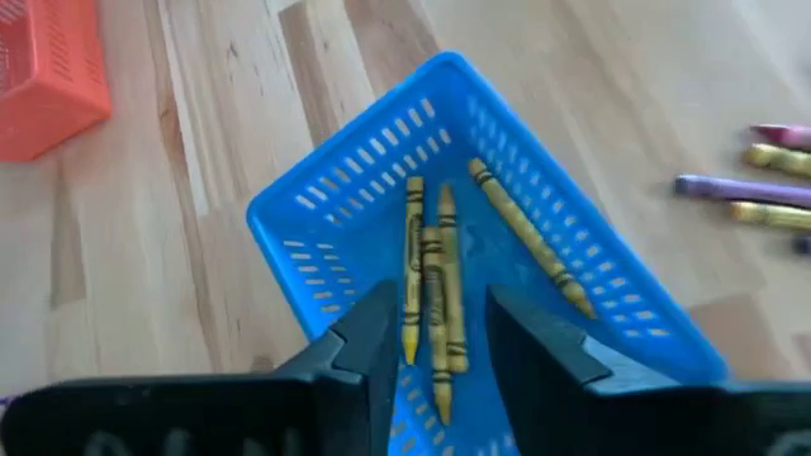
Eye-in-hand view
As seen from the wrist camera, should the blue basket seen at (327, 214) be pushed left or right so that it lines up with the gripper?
right
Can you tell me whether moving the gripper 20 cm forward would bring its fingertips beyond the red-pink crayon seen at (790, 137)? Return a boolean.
true
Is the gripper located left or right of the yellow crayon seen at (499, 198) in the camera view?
left
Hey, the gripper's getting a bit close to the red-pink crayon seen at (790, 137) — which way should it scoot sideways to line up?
right
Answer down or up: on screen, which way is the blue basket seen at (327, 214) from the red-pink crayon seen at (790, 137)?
down
